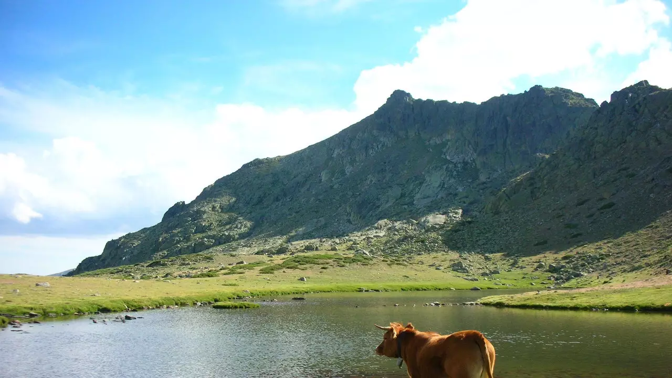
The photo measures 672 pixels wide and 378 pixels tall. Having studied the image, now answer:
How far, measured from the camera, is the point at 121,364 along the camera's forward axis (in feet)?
110

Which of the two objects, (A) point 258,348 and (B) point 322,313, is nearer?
(A) point 258,348

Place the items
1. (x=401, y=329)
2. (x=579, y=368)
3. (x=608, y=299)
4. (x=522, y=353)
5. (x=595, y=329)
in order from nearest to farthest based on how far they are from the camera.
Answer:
(x=401, y=329) < (x=579, y=368) < (x=522, y=353) < (x=595, y=329) < (x=608, y=299)

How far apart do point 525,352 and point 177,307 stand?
5570cm

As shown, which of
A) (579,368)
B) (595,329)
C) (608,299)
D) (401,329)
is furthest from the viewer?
(608,299)

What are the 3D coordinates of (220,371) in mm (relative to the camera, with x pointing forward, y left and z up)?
(30969, 7684, -12166)

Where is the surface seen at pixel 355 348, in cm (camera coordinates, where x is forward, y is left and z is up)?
(3762, -155, -1291)

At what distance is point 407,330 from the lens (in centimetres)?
2033

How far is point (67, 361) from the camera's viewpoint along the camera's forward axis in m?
33.7

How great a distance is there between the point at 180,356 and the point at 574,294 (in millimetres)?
55713

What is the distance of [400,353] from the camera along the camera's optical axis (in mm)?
20109

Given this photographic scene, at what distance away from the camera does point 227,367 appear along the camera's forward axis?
32.0m

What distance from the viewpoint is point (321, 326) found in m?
50.8

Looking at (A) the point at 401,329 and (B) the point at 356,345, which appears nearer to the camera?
(A) the point at 401,329

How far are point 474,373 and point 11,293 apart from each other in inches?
2925

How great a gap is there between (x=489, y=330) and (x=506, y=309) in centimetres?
2156

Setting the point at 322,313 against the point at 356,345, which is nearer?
the point at 356,345

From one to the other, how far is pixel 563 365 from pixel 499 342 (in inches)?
345

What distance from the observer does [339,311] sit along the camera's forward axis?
66.2 metres

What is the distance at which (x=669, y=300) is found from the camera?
51.7m

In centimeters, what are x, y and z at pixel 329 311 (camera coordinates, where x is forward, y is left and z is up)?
(6669, 94, -1753)

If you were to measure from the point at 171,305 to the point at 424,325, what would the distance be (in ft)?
149

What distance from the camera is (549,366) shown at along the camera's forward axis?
97.2ft
